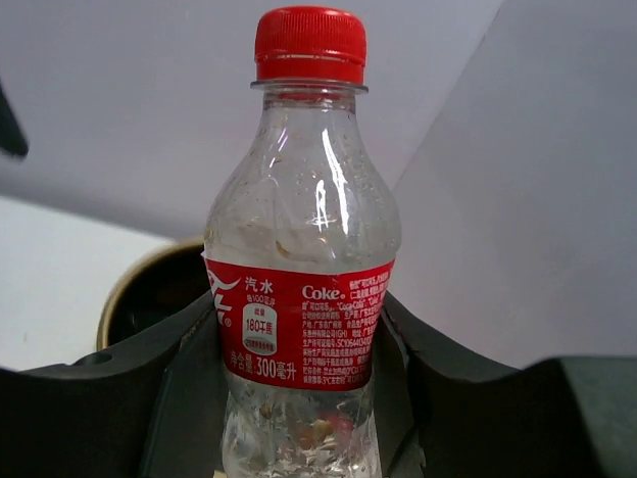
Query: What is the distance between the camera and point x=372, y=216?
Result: About 0.101 meters from the camera.
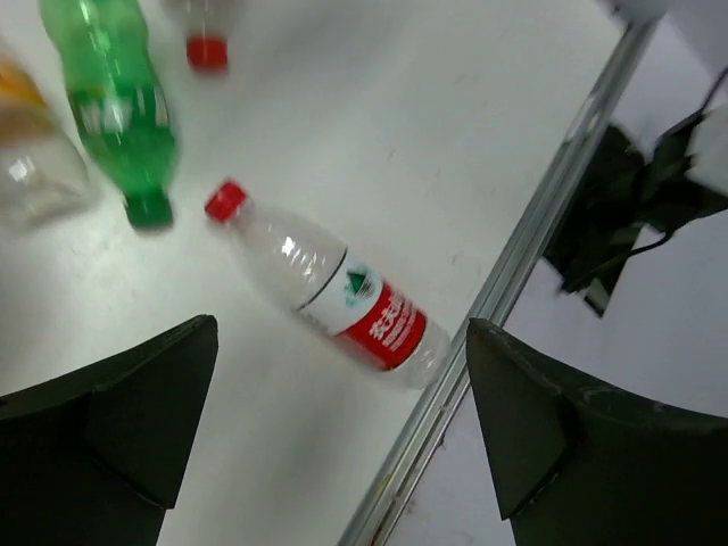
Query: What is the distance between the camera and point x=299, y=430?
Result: About 0.376 meters from the camera.
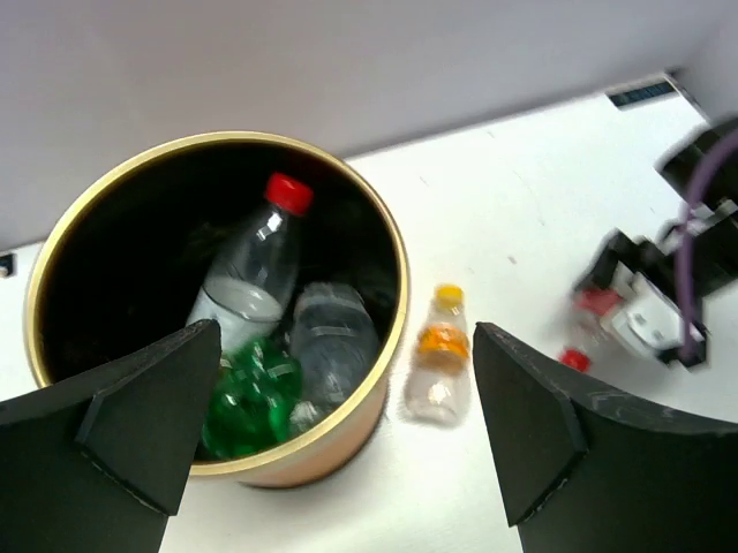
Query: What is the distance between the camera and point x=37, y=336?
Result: About 0.249 meters from the camera.
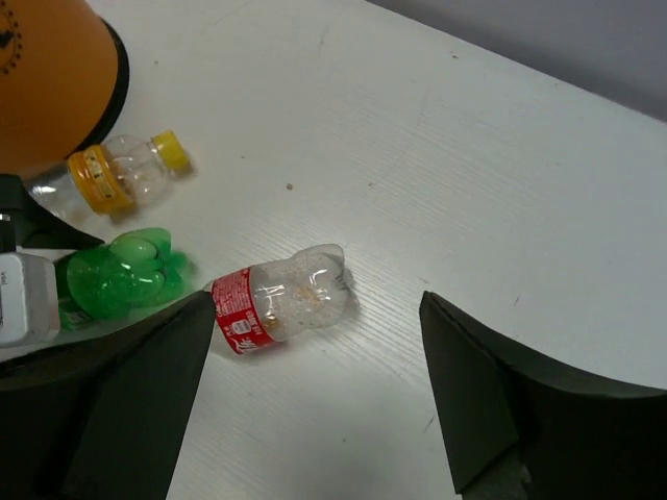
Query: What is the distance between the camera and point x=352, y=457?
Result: About 0.302 meters from the camera.
